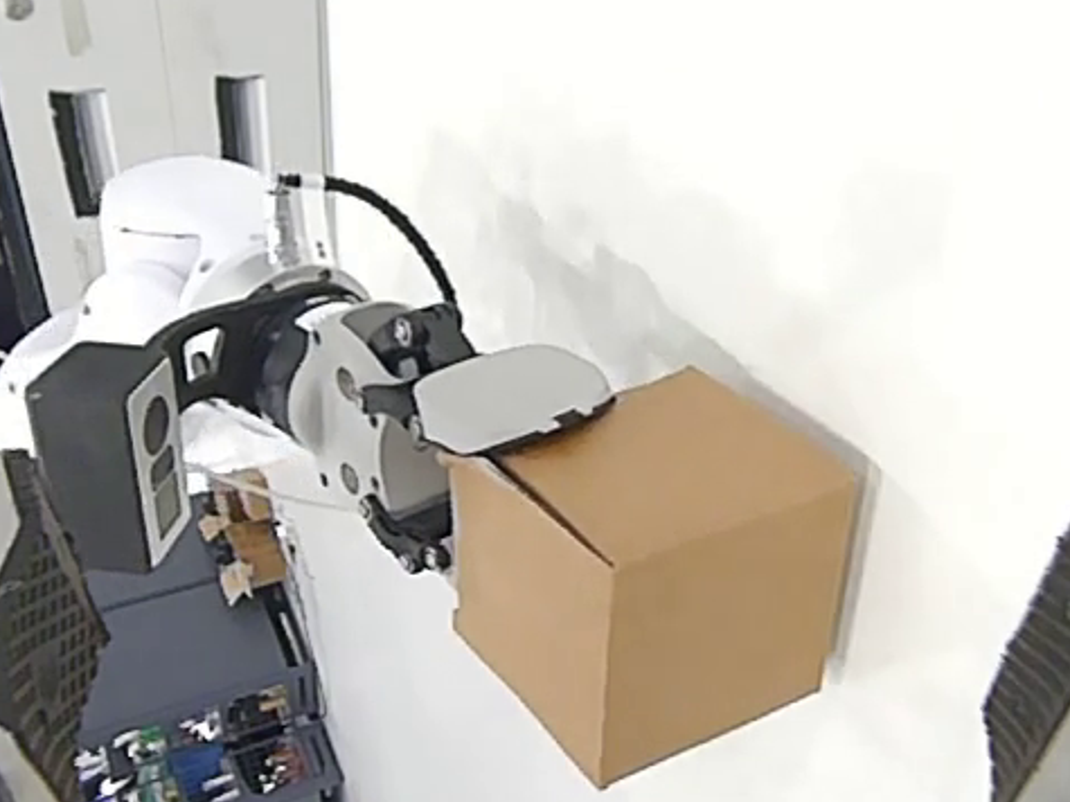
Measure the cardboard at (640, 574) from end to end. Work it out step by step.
Physical span ≈ 13.1 cm
Edges: (474, 650), (858, 477)
Span in pixels = sqrt((858 - 474)^2 + (650 - 477)^2) = 421 px
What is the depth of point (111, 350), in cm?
32.3
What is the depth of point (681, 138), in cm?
35.9
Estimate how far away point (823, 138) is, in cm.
29.6
